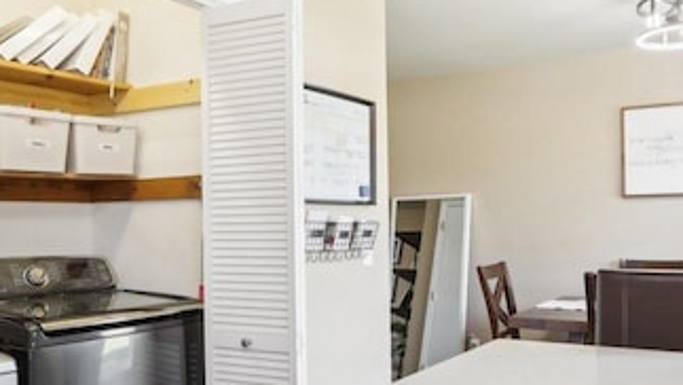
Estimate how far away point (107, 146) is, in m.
2.49
